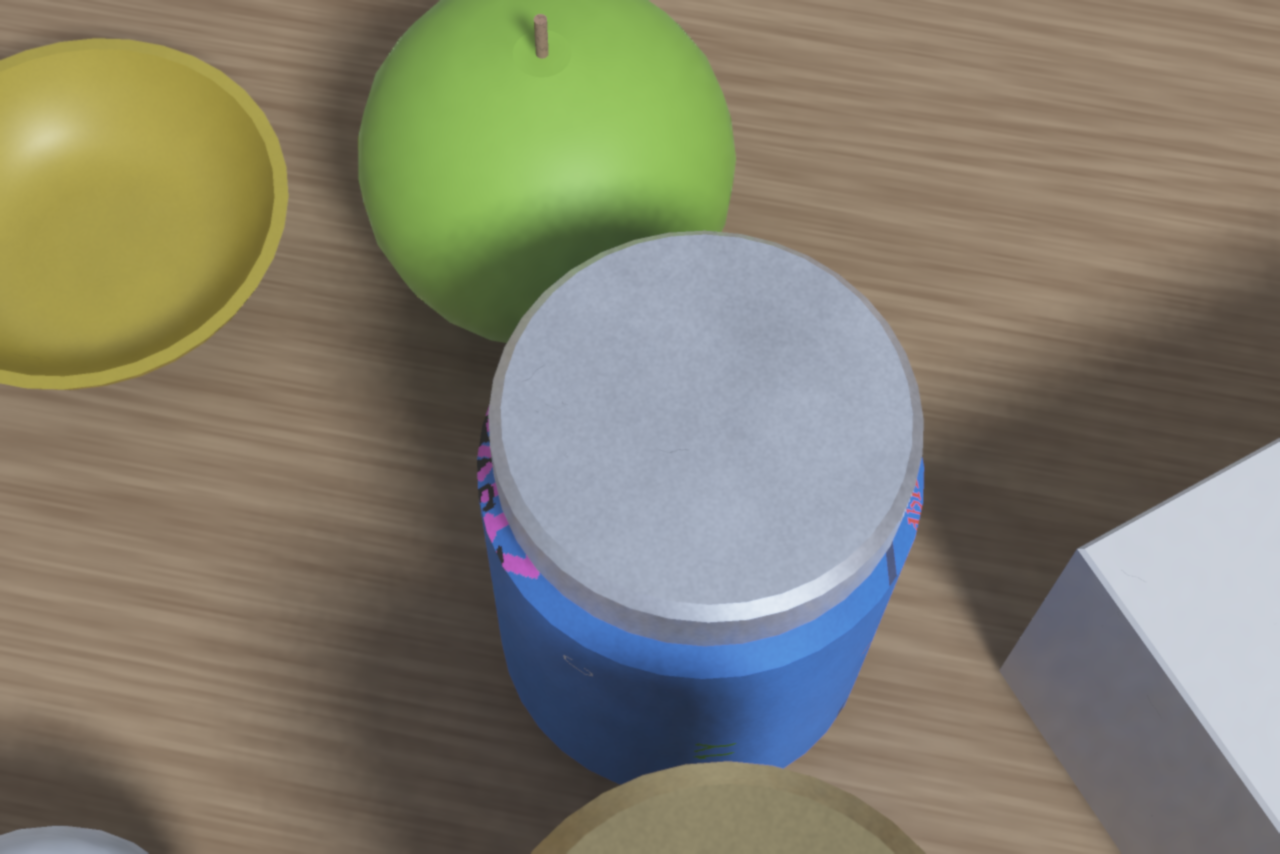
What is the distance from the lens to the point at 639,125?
339 millimetres

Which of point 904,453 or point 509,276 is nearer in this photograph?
point 904,453

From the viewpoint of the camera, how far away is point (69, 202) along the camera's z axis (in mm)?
403

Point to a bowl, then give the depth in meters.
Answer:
[126,209], 0.403 meters

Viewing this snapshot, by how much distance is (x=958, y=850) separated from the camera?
0.347 m

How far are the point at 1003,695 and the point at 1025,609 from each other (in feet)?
0.064

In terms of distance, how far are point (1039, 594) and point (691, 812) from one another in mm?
164

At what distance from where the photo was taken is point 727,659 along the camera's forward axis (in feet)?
0.910

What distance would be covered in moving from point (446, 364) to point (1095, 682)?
15.6 centimetres

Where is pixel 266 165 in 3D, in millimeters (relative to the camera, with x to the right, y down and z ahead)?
(-82, -57, 389)

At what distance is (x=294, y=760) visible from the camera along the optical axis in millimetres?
352

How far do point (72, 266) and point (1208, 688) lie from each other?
256 mm

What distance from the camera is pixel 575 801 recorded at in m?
0.350

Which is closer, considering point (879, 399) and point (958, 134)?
point (879, 399)

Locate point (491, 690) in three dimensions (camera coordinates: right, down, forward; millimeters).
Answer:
(-30, 53, 359)

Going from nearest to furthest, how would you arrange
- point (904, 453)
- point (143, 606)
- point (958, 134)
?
point (904, 453) < point (143, 606) < point (958, 134)

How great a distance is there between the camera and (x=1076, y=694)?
331 mm

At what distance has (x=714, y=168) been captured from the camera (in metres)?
0.353
